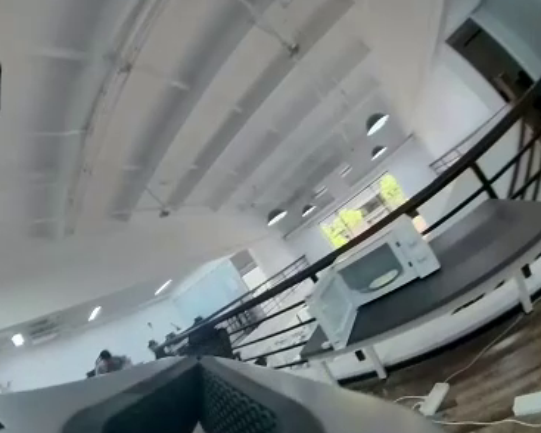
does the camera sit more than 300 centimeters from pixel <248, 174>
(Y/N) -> Y
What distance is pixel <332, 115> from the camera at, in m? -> 6.032 meters
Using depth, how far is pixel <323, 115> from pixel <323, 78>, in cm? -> 115.6 centimeters
